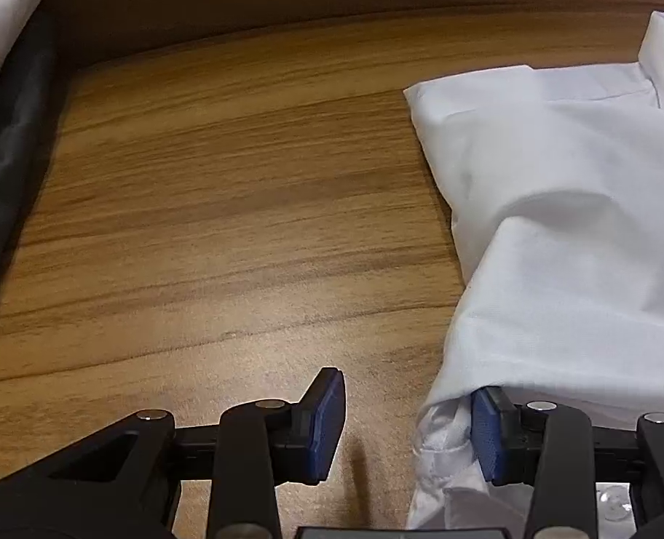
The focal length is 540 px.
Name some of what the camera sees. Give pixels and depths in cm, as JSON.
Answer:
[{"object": "wooden table", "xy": [244, 214], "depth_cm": 27.8}]

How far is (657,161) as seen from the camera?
188mm

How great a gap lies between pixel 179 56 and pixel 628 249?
0.338 m

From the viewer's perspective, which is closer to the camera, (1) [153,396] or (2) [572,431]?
(2) [572,431]

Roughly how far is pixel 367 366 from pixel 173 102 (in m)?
0.230

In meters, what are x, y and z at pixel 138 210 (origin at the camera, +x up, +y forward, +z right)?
(0.032, 0.289, -0.108)

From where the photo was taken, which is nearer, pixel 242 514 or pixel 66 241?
pixel 242 514

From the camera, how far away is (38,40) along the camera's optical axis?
1.062ft

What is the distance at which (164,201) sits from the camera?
11.45 inches

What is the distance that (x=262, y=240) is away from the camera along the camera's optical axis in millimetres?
267

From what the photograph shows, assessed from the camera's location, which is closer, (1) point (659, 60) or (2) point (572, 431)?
(2) point (572, 431)

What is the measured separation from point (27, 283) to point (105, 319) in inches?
2.49

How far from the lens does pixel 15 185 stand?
0.285 metres

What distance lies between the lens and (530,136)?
203 mm

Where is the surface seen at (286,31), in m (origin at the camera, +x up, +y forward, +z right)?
(0.177, 0.382, -0.038)

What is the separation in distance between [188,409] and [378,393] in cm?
8.0

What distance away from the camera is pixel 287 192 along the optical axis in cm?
28.5

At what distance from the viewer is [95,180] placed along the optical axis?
0.309 m
